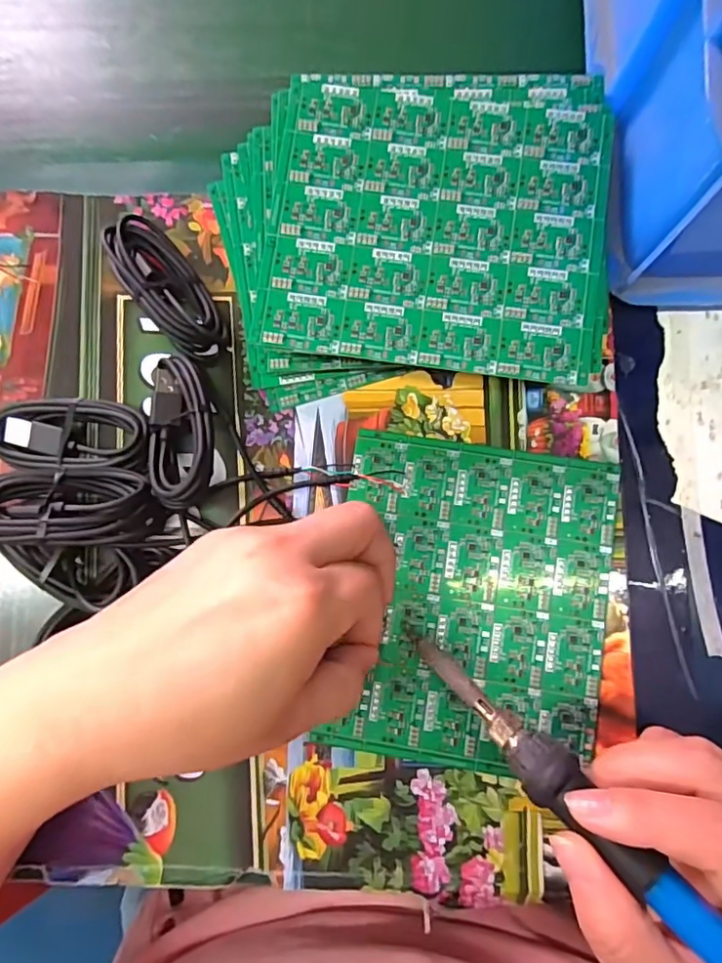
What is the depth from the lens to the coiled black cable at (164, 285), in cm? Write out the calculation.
Opposite edges: (116, 222), (218, 352)
Physical size across the line of sight ≈ 7.9 cm
Size in pixels = √((218 - 116)² + (352 - 222)²) = 165 px
Focal length ≈ 550 px
Distance = focal length · physical size / size in pixels = 550 · 7.9 / 165 = 26.3 cm
